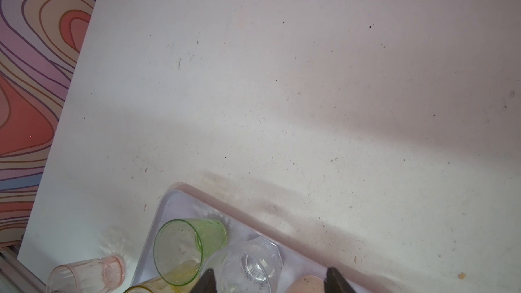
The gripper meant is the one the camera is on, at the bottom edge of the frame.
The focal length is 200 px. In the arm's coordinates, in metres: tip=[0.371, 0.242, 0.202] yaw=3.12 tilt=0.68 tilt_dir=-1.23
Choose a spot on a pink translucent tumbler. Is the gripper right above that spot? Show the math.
Pink translucent tumbler: at (80, 282)
Spot straight below the gripper: (307, 229)
Error right in the image ~ -0.344 m
Error up in the image ~ -0.082 m
Image right, in the arm's axes = (cos(yaw), sin(yaw)) = (cos(3.12), sin(3.12)) = (-1.000, 0.022)
Image up, in the arm's axes = (-sin(yaw), cos(yaw)) = (-0.022, -1.000)
Move = error right * image right + error up * image up = -0.344 * (-1.000, 0.022) + (-0.082) * (-0.022, -1.000) = (0.346, 0.074) m
Target = tip + move = (0.371, 0.242) + (0.346, 0.074) = (0.717, 0.316) m
Distance to move = sqrt(0.346**2 + 0.074**2) = 0.354 m
Lined up (within 0.02 m)? 0.354 >= 0.02, so no
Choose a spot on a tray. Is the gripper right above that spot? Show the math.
Tray: at (178, 205)
Spot straight below the gripper: (307, 229)
Error right in the image ~ -0.217 m
Error up in the image ~ 0.029 m
Image right, in the arm's axes = (cos(yaw), sin(yaw)) = (cos(3.12), sin(3.12)) = (-1.000, 0.022)
Image up, in the arm's axes = (-sin(yaw), cos(yaw)) = (-0.022, -1.000)
Move = error right * image right + error up * image up = -0.217 * (-1.000, 0.022) + 0.029 * (-0.022, -1.000) = (0.216, -0.034) m
Target = tip + move = (0.371, 0.242) + (0.216, -0.034) = (0.587, 0.208) m
Distance to move = sqrt(0.216**2 + (-0.034)**2) = 0.219 m
Lined up (within 0.02 m)? 0.219 >= 0.02, so no
